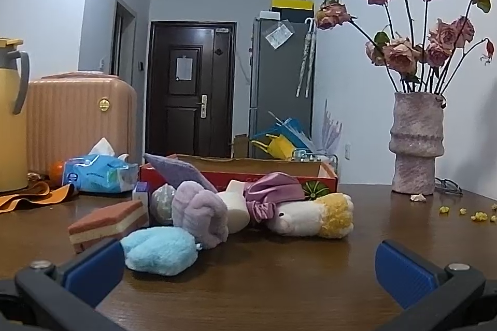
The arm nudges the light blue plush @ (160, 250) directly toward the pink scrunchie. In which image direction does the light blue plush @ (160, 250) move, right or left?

right

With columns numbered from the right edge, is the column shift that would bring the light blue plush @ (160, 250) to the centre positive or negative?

negative

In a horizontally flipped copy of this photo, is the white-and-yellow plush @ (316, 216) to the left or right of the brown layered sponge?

left

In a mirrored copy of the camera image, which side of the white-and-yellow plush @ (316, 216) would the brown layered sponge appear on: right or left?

right

